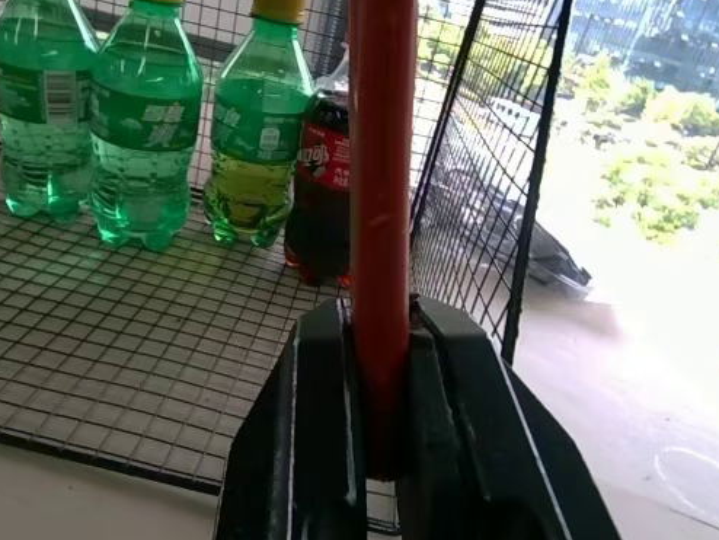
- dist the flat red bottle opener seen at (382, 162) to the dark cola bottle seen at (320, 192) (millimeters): 261
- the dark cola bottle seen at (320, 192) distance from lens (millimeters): 329
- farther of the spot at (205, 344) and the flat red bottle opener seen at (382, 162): spot at (205, 344)
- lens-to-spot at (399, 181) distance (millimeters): 72
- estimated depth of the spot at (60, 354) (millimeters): 250
